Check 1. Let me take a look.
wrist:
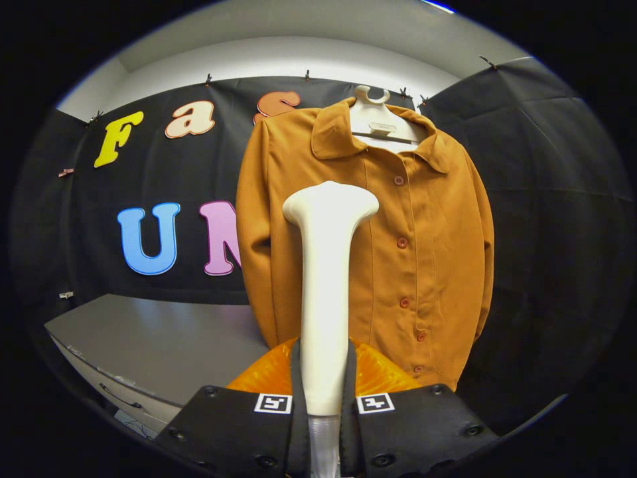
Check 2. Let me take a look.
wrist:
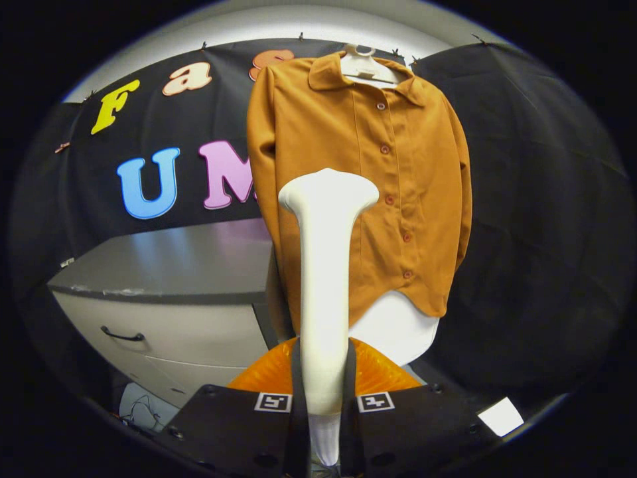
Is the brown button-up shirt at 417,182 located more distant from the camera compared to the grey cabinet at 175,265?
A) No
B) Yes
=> B) Yes
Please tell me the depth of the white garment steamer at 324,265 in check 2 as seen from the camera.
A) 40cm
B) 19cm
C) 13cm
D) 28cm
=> C) 13cm
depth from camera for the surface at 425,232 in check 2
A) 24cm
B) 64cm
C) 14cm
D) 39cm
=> D) 39cm
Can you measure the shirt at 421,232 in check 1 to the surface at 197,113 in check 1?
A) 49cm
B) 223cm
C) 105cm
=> C) 105cm
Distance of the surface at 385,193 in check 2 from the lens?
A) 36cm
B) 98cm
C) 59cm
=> A) 36cm
